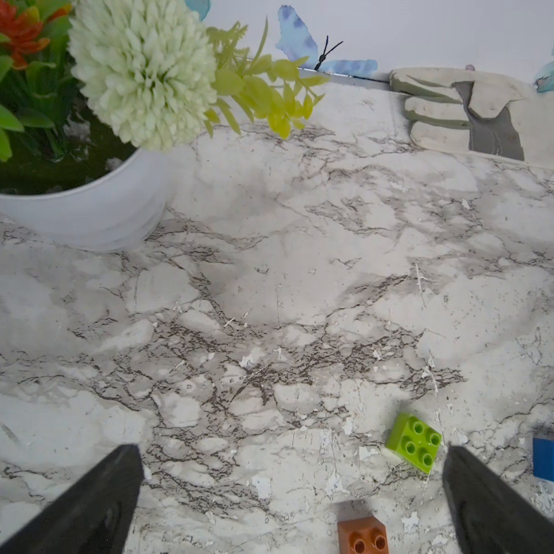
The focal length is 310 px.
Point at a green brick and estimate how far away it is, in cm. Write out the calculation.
Position in the image: (413, 439)
Endpoints: (403, 459), (426, 424)
Span in the image = √((426 - 403)² + (459 - 424)²) = 42 px
Real span ≈ 3.1 cm
Depth = focal length × real span / span in the image = 310 × 3.1 / 42 = 22.9 cm
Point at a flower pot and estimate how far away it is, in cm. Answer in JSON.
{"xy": [103, 216], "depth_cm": 18.9}
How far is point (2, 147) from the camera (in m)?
0.135
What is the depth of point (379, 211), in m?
0.329
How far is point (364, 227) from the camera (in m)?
0.320
